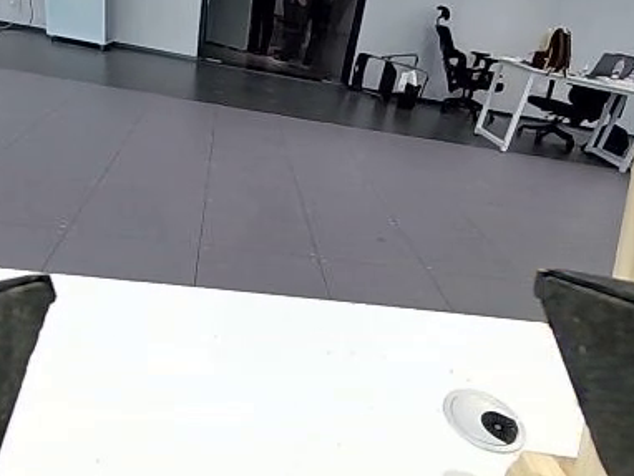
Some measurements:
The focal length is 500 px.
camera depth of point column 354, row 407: 35 cm
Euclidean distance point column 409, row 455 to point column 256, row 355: 14 cm
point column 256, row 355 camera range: 39 cm
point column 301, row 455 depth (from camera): 31 cm
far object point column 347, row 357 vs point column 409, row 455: point column 347, row 357
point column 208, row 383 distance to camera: 35 cm
